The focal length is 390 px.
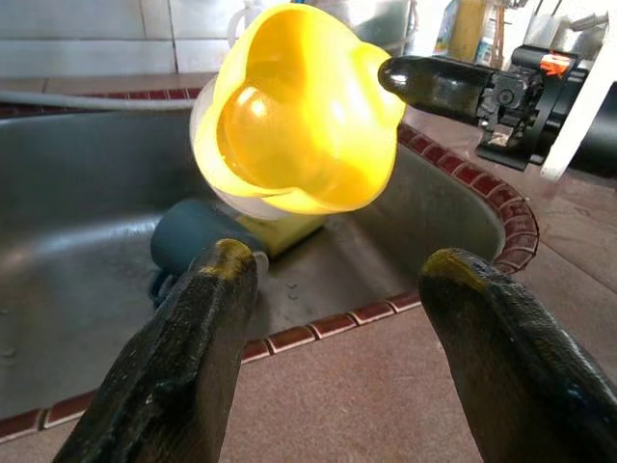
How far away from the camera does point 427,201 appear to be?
34.6 cm

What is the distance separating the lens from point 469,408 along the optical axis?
8.0cm

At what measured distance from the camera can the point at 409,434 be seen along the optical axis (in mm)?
131

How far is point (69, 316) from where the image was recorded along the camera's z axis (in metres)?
0.347

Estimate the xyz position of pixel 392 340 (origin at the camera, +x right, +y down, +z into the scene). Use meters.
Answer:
(0.034, 0.046, 0.163)

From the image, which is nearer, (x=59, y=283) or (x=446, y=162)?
(x=446, y=162)

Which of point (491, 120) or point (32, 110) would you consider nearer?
point (491, 120)

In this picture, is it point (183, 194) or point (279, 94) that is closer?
point (279, 94)

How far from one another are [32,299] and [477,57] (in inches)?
26.48

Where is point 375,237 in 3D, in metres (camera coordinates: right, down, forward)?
(0.070, 0.007, 0.426)

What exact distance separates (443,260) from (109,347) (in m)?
0.321

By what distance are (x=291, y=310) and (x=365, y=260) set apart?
103 millimetres

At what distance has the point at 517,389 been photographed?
0.064 m

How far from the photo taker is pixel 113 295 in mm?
372

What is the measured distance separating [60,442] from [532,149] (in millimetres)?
216

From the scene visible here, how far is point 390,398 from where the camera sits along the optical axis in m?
0.141

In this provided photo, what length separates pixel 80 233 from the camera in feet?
1.325
